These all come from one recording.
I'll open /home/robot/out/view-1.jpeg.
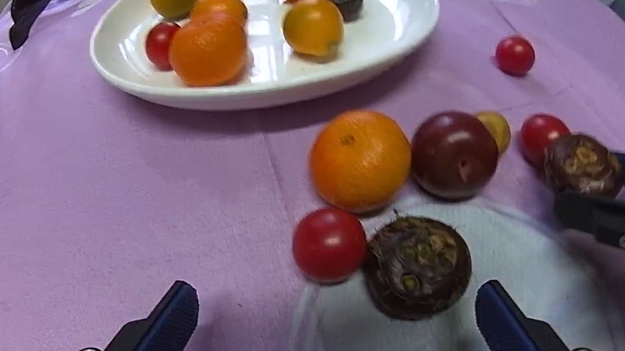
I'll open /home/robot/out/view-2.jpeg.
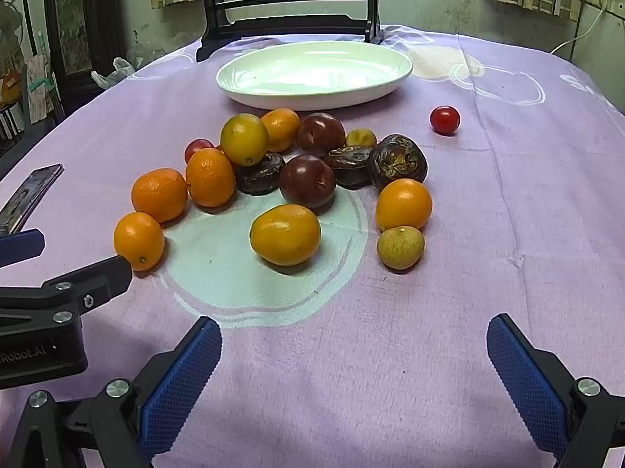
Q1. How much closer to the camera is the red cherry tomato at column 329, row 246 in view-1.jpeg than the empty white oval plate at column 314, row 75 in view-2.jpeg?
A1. 0.306 m

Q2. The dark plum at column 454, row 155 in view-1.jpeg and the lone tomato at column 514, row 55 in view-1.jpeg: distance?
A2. 0.135 m

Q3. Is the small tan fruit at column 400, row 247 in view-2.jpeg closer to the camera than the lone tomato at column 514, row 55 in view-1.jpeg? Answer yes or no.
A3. yes

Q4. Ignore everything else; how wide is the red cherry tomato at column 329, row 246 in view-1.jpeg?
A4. 0.027 m

